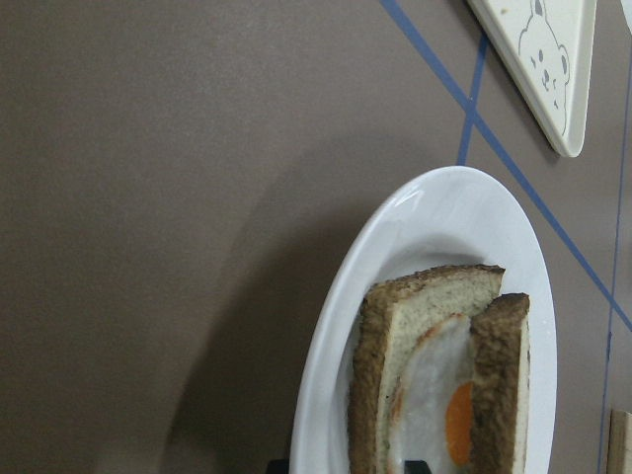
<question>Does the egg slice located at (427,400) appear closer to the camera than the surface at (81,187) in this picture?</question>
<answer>No</answer>
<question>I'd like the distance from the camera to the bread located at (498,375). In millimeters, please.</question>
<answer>193 millimeters</answer>
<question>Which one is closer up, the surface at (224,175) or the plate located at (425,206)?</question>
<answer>The surface at (224,175)</answer>
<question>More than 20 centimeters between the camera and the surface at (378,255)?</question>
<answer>No</answer>
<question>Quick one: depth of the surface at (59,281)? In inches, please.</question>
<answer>4.6 inches</answer>
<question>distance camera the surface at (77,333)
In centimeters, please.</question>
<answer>12.0 centimeters</answer>
